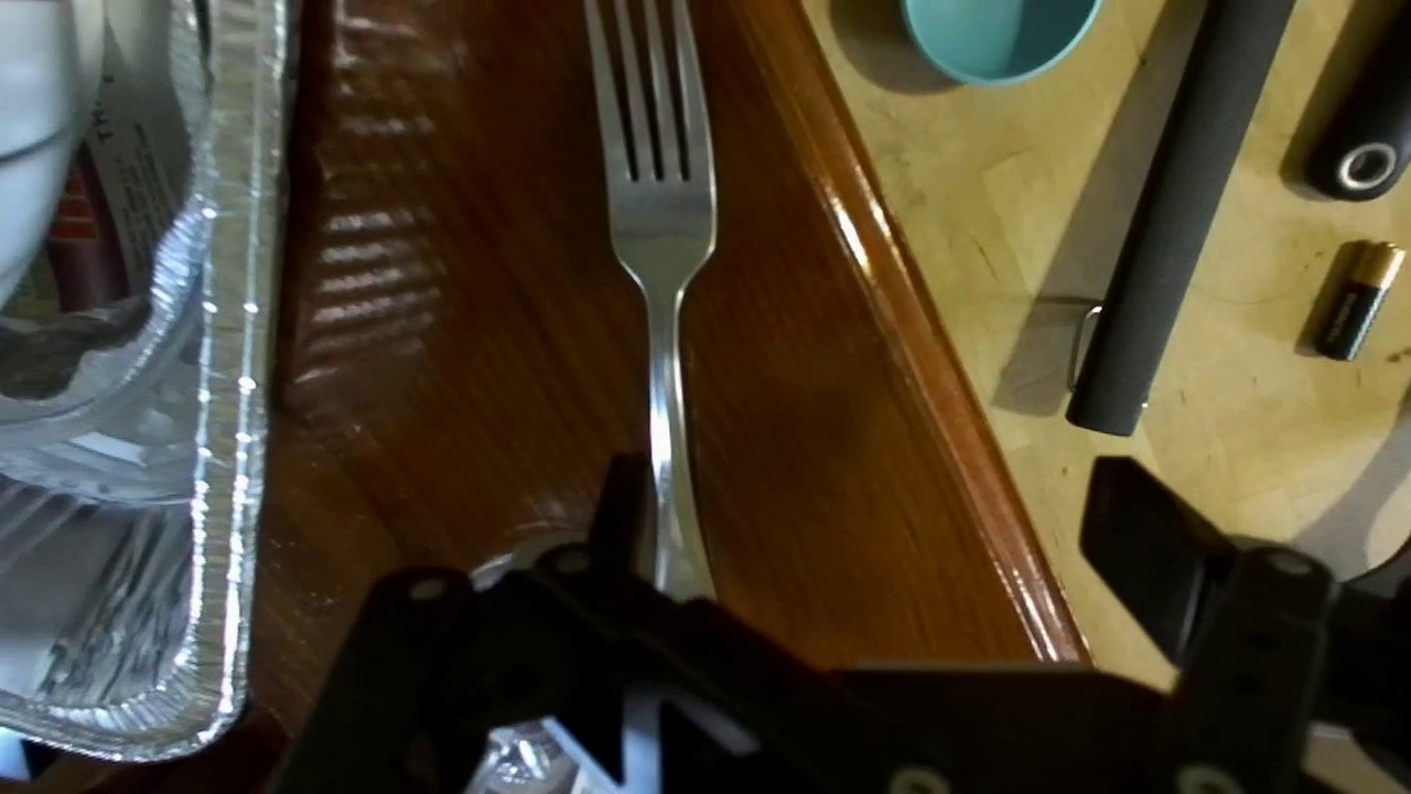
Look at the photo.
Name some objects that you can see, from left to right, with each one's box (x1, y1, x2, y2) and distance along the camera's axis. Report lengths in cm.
1. aluminum foil tray: [0, 0, 297, 761]; 23.6 cm
2. silver fork: [584, 0, 717, 600]; 19.7 cm
3. black cylindrical handle: [1067, 0, 1294, 436]; 29.2 cm
4. black cylindrical handle: [1305, 3, 1411, 201]; 30.3 cm
5. battery: [1314, 243, 1407, 361]; 32.8 cm

